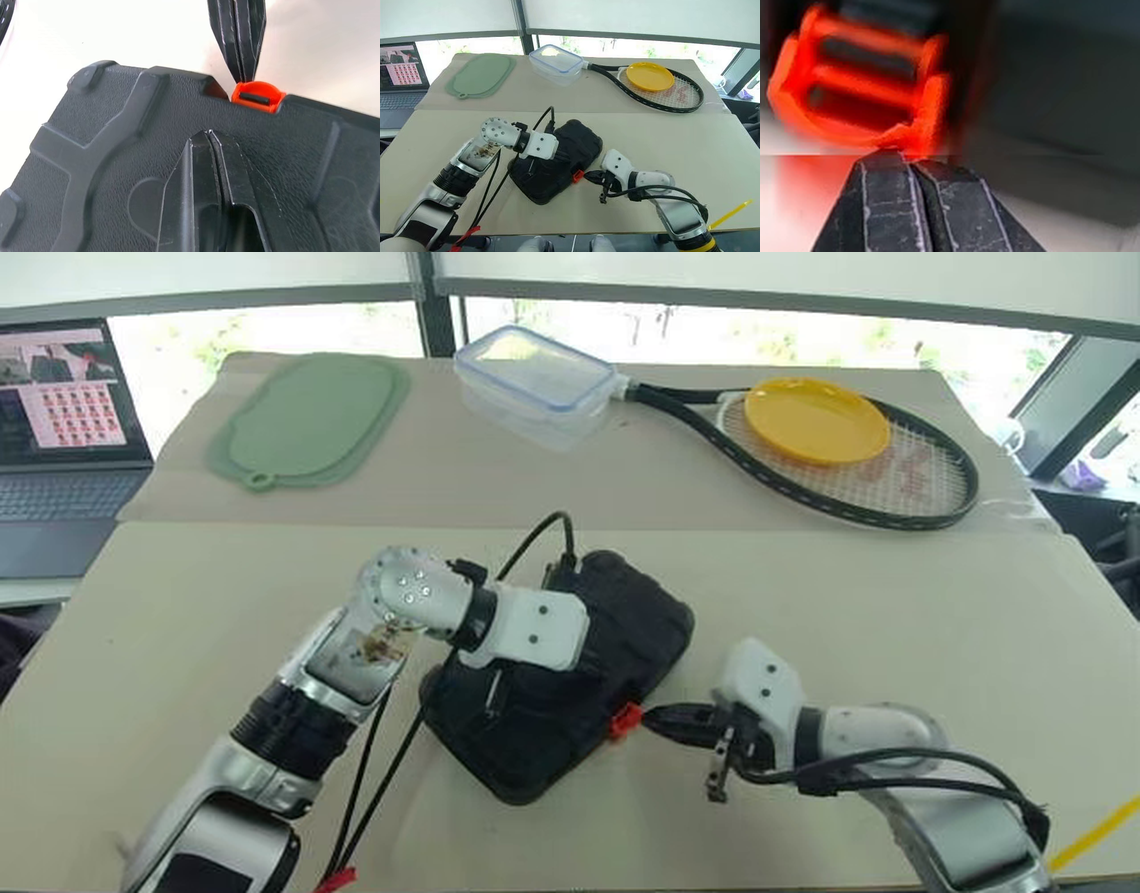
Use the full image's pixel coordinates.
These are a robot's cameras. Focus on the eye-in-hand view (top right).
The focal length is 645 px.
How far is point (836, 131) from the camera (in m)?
0.118
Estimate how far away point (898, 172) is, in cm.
8.9
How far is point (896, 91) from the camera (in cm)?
11.3
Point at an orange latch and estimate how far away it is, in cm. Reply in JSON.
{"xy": [859, 79], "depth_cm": 11.4}
